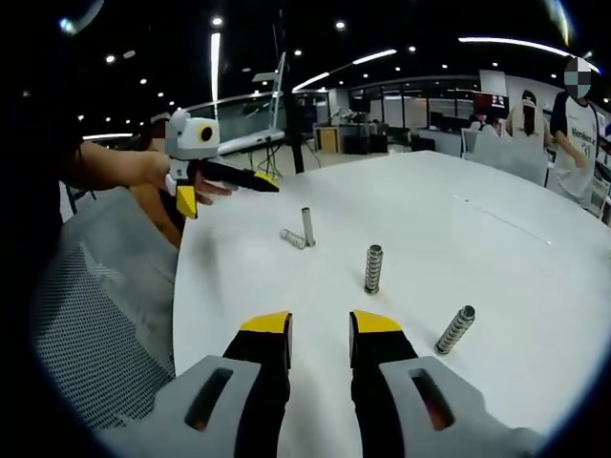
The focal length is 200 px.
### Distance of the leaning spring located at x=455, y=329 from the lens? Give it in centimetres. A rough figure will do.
11 centimetres

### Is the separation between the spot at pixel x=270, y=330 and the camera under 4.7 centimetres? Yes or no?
no

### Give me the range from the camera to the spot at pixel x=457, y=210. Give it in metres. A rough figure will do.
0.35 metres

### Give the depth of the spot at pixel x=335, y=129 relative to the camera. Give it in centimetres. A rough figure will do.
480 centimetres

